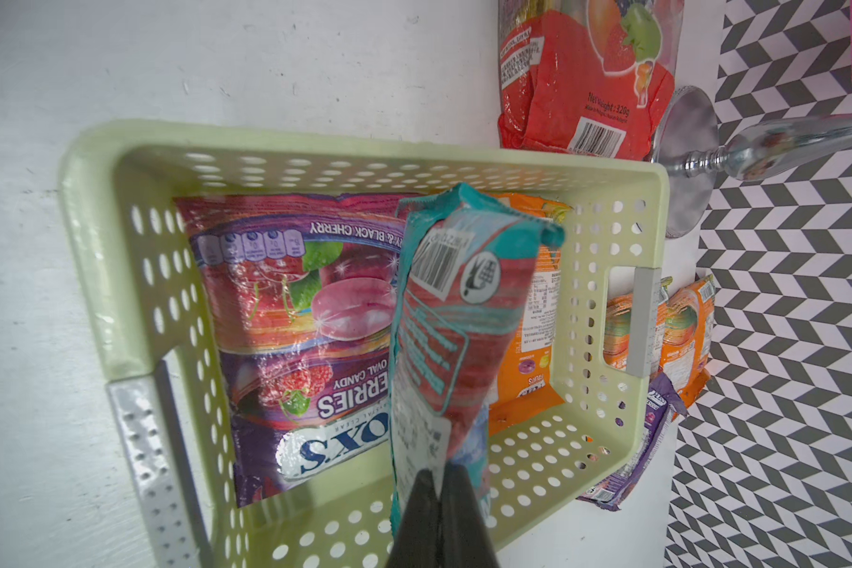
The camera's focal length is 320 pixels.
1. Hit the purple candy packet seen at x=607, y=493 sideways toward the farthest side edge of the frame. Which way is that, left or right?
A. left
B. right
A. left
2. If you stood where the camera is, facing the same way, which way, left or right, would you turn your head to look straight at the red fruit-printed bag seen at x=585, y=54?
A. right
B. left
A. right
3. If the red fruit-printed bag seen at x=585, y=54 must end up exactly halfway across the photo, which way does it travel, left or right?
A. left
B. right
A. left
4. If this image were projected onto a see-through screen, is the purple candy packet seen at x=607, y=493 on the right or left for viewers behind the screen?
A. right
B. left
B. left
